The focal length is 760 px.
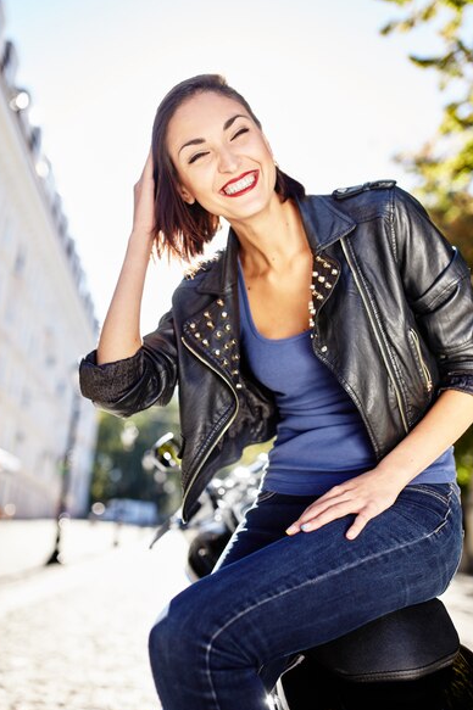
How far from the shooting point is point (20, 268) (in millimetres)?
42597

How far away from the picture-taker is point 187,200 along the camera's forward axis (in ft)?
8.56

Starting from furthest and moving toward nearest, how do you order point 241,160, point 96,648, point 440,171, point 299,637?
point 440,171, point 96,648, point 241,160, point 299,637

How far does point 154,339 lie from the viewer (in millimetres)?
2470

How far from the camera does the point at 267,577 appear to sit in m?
1.52

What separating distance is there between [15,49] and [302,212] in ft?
120

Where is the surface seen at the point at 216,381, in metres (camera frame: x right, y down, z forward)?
(-0.06, 0.08, 2.27)

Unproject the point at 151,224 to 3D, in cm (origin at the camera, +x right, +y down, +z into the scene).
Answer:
(-28, -43, 252)

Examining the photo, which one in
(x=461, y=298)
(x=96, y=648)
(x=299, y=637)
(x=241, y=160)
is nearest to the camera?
(x=299, y=637)

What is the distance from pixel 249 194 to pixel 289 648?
53.6 inches

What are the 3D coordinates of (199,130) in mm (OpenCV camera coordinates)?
(-116, -702, 2386)

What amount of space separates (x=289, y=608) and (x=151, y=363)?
106 centimetres

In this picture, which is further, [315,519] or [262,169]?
[262,169]

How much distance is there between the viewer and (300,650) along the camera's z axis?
1.69 m

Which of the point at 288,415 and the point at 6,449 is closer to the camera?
the point at 288,415

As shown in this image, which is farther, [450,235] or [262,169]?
[450,235]

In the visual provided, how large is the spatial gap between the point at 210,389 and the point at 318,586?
2.84 ft

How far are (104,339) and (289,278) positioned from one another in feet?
1.92

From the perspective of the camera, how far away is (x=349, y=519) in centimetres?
168

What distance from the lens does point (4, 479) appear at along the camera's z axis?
146ft

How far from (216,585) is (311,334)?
764 mm

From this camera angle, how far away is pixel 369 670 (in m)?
1.61

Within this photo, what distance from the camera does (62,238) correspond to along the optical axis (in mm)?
48572
